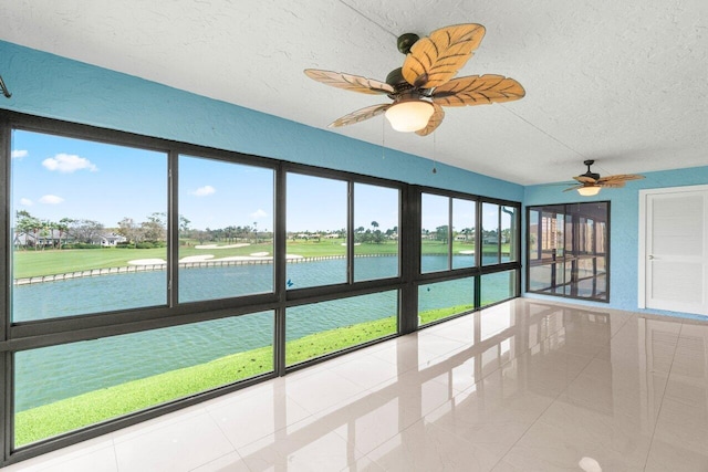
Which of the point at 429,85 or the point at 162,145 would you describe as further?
the point at 162,145

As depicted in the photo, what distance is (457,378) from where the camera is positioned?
3172mm

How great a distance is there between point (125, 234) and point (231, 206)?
989 mm

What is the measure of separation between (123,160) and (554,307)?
7290 millimetres

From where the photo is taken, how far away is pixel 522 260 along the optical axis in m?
7.40

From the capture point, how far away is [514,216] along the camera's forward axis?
291 inches

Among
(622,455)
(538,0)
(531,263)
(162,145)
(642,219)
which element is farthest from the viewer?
(531,263)

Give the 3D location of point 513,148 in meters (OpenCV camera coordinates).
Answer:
(2.23, -1.22, 4.31)

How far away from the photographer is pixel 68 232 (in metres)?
2.33

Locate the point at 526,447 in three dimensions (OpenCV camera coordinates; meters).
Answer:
(1.19, 1.46, 2.14)

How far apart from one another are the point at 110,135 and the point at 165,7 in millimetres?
1153

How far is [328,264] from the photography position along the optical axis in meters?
3.97

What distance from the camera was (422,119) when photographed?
1.72 metres

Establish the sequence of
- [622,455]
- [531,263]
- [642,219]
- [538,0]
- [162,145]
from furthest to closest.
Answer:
1. [531,263]
2. [642,219]
3. [162,145]
4. [622,455]
5. [538,0]

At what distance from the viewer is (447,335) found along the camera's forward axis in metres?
4.54

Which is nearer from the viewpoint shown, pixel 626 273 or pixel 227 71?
pixel 227 71

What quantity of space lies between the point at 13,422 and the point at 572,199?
877 cm

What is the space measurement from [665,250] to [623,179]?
251 cm

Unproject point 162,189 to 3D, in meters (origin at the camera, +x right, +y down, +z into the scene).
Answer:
(-1.63, -0.39, 2.62)

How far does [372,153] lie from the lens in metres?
4.11

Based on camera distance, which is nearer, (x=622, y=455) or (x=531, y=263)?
(x=622, y=455)

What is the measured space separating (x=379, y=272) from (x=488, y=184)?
3447mm

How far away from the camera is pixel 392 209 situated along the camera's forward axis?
15.4 feet
